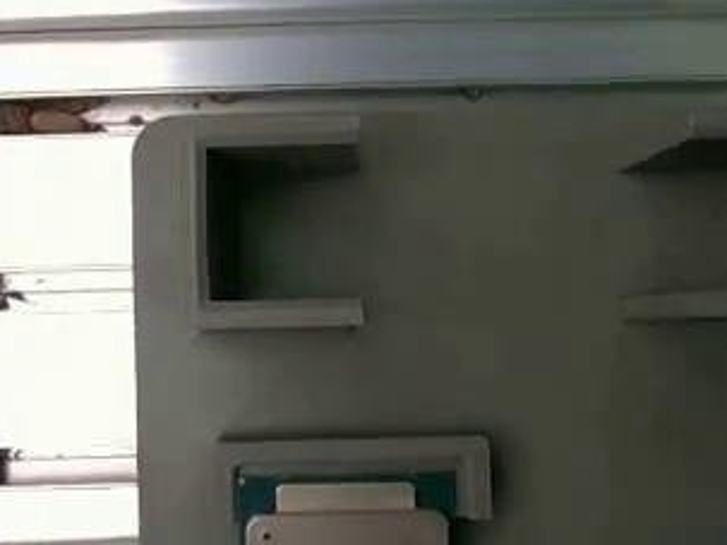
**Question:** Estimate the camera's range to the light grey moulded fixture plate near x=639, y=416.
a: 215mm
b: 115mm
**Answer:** a: 215mm

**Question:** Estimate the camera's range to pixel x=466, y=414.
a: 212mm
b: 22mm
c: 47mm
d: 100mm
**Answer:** a: 212mm

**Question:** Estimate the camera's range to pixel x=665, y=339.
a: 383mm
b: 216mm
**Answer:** b: 216mm

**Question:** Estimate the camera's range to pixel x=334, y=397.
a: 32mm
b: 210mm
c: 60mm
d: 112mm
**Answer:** b: 210mm

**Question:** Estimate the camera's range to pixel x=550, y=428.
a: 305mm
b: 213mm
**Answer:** b: 213mm

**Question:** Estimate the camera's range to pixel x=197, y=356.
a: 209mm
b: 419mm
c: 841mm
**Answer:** a: 209mm

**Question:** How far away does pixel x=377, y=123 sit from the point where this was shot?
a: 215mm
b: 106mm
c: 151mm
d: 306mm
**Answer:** a: 215mm

